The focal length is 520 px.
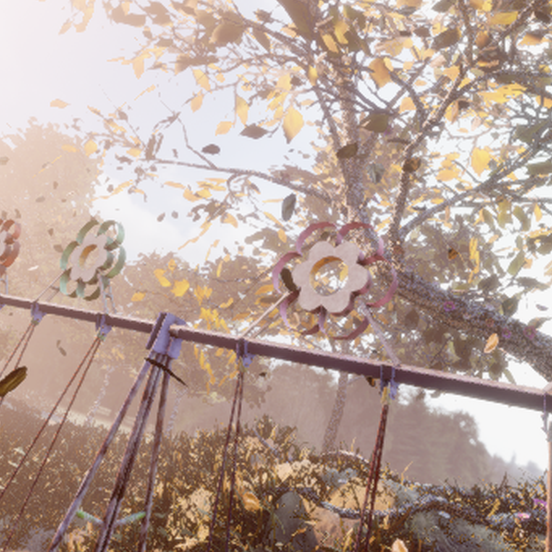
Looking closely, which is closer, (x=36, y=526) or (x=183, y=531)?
(x=183, y=531)

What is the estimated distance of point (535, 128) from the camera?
1522 centimetres

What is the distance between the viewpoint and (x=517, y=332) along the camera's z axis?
15955mm

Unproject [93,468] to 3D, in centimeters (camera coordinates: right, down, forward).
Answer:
(-174, 179, 483)

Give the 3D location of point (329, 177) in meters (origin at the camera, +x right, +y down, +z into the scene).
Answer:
(4.58, -9.17, 47.34)

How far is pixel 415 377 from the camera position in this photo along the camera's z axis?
13.6 feet

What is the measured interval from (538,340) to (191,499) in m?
10.9

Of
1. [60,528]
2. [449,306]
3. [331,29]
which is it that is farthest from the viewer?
[449,306]

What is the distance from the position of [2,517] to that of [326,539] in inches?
430

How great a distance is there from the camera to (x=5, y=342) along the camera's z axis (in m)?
34.7

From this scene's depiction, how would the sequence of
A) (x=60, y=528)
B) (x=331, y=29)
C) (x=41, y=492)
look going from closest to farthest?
(x=60, y=528) < (x=331, y=29) < (x=41, y=492)

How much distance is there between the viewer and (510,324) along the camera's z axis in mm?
16002

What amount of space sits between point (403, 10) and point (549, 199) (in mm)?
17306

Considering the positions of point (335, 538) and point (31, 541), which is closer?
point (335, 538)

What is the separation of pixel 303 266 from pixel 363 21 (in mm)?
8292

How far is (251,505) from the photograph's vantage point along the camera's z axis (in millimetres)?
5879

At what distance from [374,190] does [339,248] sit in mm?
38507

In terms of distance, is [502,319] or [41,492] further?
[41,492]

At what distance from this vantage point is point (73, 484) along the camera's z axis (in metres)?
20.1

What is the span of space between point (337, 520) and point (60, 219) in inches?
2706

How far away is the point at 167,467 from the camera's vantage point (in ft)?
72.5

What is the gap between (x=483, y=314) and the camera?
1591 cm

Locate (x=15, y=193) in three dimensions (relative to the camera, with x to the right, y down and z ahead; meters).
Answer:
(-27.78, -8.86, 51.79)
